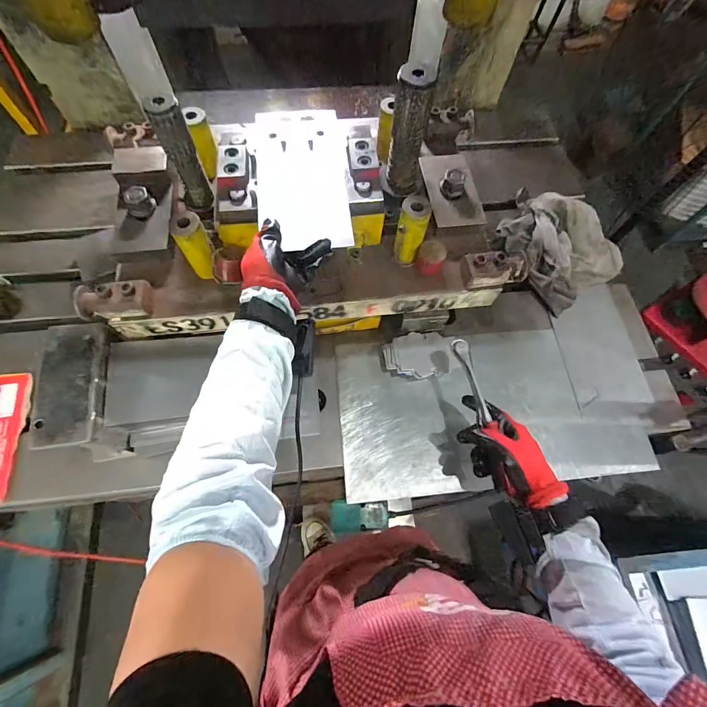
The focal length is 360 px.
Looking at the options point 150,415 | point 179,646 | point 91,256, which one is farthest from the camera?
point 91,256

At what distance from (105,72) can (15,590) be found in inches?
54.28

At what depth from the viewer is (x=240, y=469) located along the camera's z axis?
0.285 metres

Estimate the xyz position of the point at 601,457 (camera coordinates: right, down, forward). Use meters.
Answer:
(0.401, 0.168, 0.586)

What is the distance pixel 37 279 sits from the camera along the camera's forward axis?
69.8 centimetres

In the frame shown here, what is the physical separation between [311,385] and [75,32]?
0.468 metres

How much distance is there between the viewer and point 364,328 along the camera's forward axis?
24.71 inches

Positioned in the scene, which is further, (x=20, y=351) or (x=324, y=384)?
(x=20, y=351)

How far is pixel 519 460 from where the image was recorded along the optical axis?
441 millimetres

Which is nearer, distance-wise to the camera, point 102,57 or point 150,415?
point 150,415

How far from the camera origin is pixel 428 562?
1.565 feet

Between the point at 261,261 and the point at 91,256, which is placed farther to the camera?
the point at 91,256

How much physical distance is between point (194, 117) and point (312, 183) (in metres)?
0.213

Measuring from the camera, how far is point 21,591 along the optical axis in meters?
1.059

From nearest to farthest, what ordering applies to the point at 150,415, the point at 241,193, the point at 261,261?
the point at 261,261 → the point at 241,193 → the point at 150,415

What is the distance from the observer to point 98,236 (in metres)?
0.633

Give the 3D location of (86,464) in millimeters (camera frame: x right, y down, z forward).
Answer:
(-409, 169, 554)

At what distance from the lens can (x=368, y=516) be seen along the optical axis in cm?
121.5

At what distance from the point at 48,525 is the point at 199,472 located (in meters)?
1.404

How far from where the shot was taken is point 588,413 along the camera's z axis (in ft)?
2.025

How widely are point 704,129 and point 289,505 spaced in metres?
1.785

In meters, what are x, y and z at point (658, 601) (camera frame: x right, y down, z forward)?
(0.935, 0.761, 1.113)

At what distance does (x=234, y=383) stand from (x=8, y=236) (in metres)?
0.679
